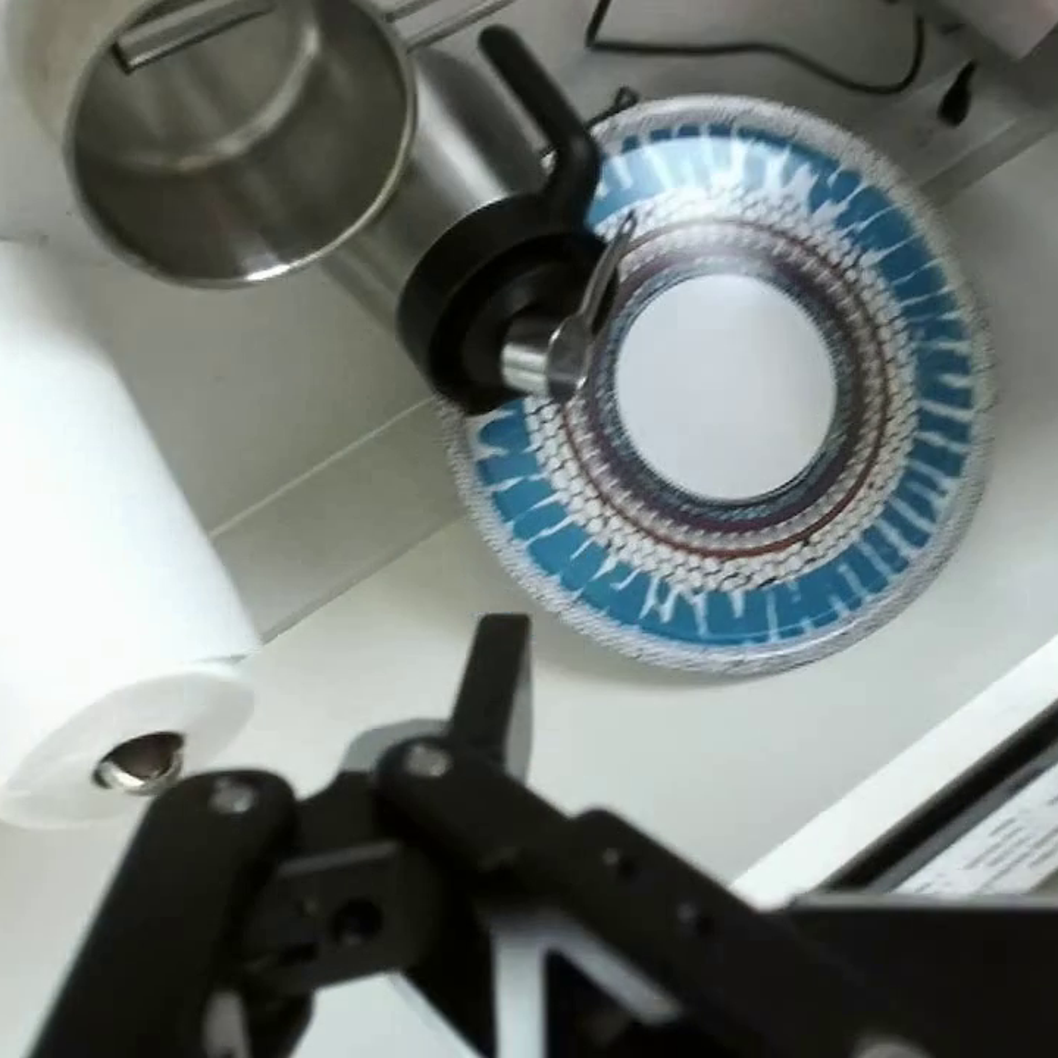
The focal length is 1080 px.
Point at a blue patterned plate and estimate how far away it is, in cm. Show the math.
Pixel: (720, 509)
Opposite edges: (609, 646), (876, 152)
Span in the image = √((876 − 609)² + (646 − 152)²) = 562 px
Physical span ≈ 42.5 cm
Distance from the camera = focal length × physical span ÷ span in the image = 1080 × 42.5 ÷ 562 = 81.7 cm
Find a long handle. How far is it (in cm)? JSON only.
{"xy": [570, 185], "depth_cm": 57.2}
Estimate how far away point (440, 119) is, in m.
0.598
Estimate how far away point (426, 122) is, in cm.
59.6
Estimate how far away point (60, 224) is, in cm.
59.7
